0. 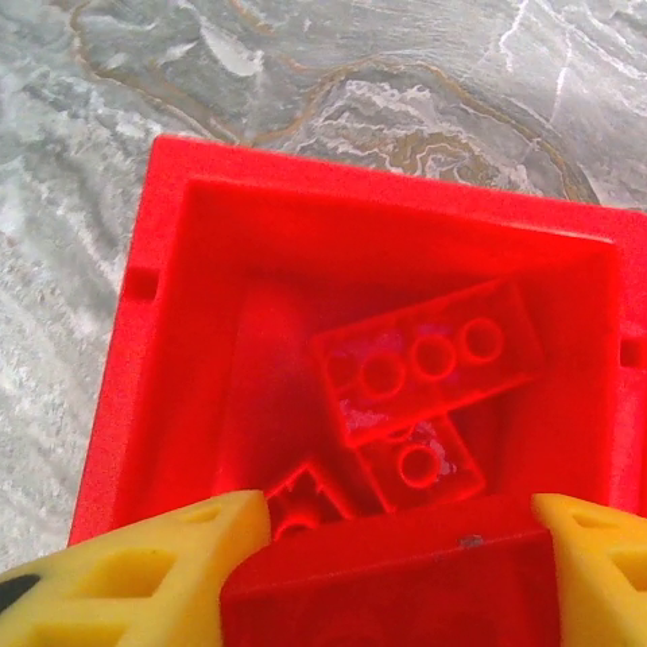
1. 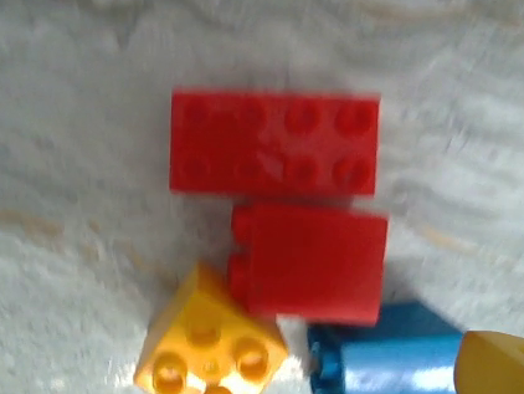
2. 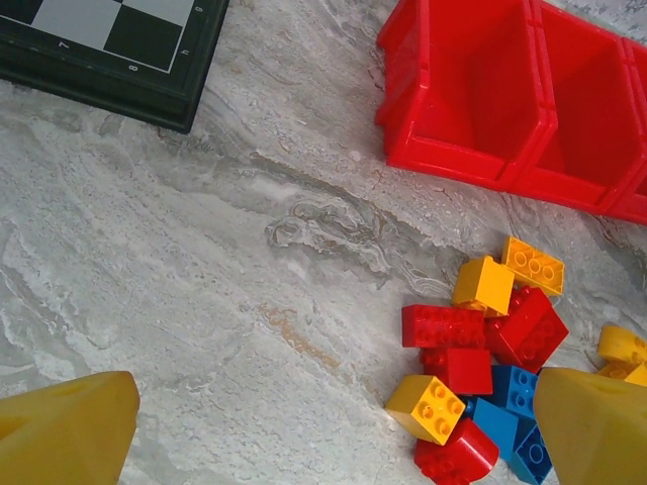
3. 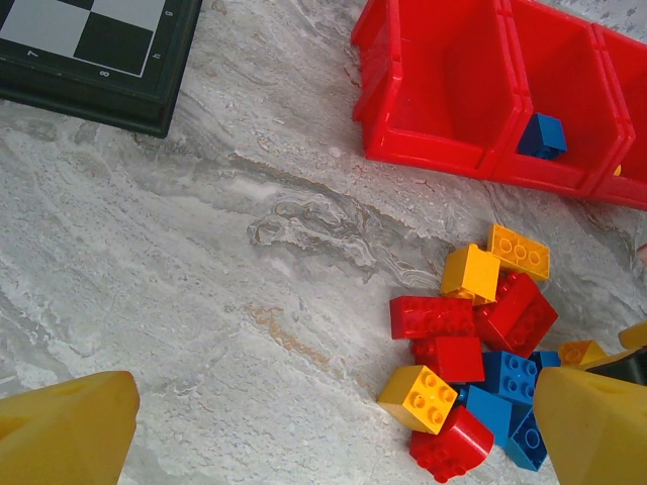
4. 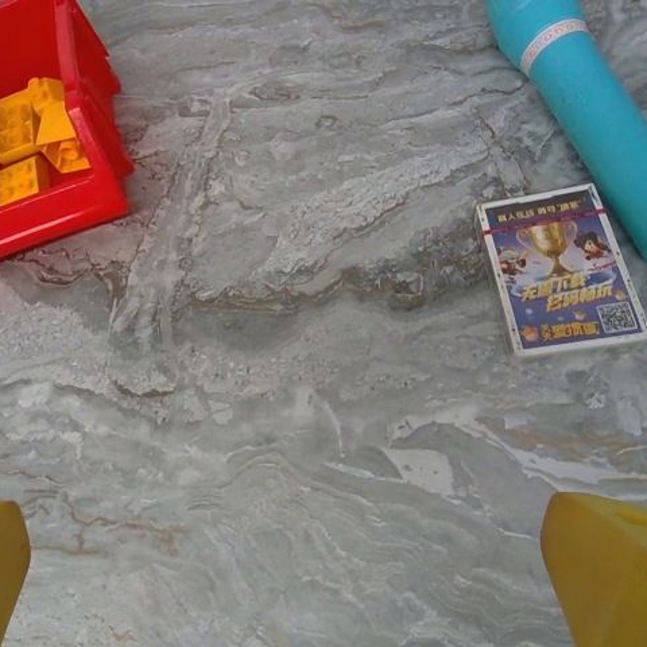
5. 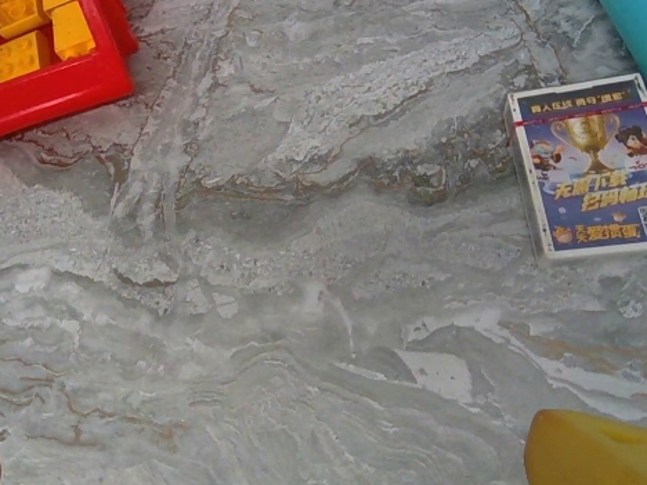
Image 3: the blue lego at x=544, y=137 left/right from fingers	right: 21.0 centimeters
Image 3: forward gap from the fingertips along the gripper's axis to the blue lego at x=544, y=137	33.3 centimeters
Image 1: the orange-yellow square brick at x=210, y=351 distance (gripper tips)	3.7 centimeters
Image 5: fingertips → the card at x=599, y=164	22.9 centimeters
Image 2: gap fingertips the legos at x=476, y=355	23.5 centimeters
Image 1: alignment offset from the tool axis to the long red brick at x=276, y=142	right: 1.8 centimeters, up: 1.8 centimeters
